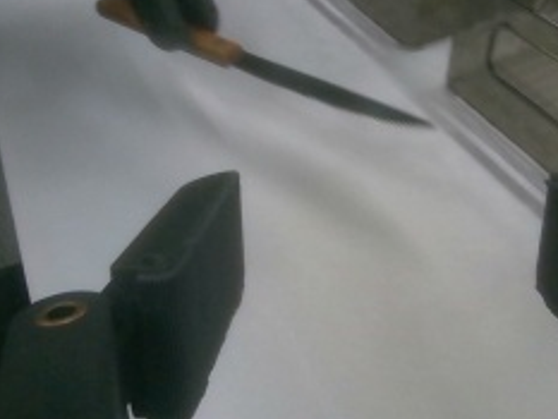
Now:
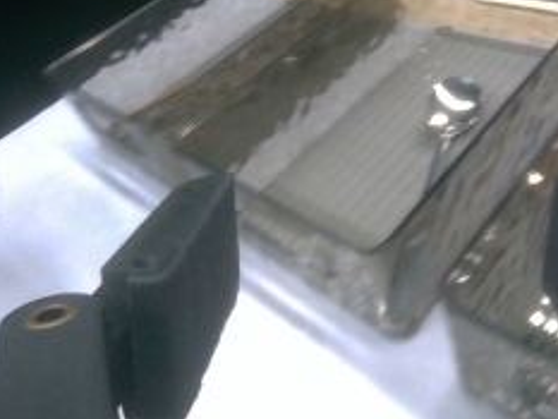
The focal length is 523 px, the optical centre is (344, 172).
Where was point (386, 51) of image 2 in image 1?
out of view
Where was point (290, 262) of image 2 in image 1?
[531, 134]
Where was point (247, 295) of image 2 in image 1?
[465, 152]
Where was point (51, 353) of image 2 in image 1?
on the gripper
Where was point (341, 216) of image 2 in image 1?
out of view
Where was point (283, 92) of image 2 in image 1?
out of view
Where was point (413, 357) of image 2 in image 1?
out of view
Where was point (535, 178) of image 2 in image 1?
out of view
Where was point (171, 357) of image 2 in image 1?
on the gripper
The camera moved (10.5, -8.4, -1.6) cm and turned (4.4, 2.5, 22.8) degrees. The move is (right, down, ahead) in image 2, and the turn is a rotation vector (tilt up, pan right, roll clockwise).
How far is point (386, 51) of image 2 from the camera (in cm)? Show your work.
Match in image 1: out of view, so can't triangulate
Depth by eye ~ 42.2 cm
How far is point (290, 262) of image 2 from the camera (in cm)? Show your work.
Match in image 1: (531, 134)
Lens distortion: small
Without the rotation = (531, 134) rotated by (-4.4, -2.5, -22.8) degrees = (484, 110)
Disparity in x = 484 - 290 = 194 px
Pixels from centre = 484 - 344 = 140 px
Depth = (focal length * move right - pixels from centre * move ahead) / disparity = (523 * 10.5 - 140 * (-1.6)) / 194 = (5491.5 - (-224)) / 194 = 5715.5 / 194 = 29.5 cm
